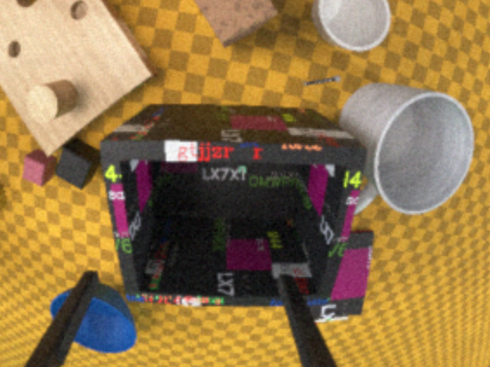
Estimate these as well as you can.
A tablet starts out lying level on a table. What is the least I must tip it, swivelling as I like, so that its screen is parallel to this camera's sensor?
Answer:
25 deg
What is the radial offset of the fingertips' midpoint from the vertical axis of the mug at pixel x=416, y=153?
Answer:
136 millimetres
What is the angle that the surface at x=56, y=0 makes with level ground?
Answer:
0 deg
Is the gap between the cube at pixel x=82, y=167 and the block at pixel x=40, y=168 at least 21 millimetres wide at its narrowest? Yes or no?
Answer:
no
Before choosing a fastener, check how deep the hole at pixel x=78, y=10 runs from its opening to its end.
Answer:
9 millimetres
